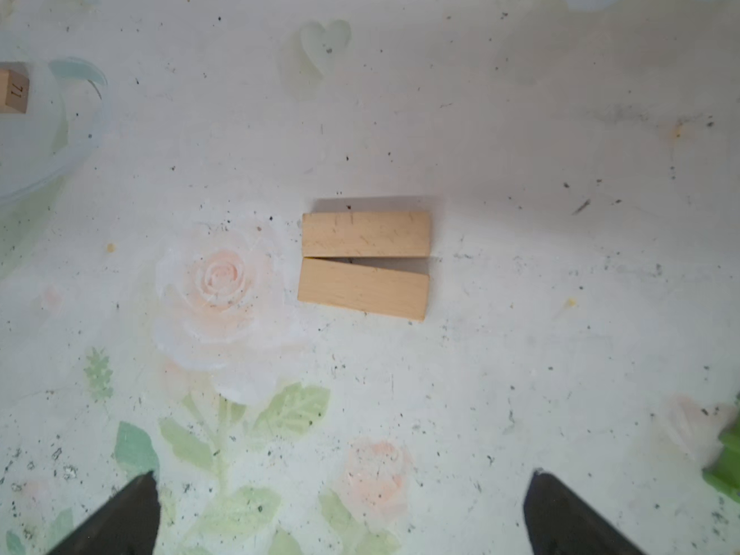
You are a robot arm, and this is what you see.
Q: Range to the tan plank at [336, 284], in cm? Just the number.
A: 21.9
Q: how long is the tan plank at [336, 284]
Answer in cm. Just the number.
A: 7.5
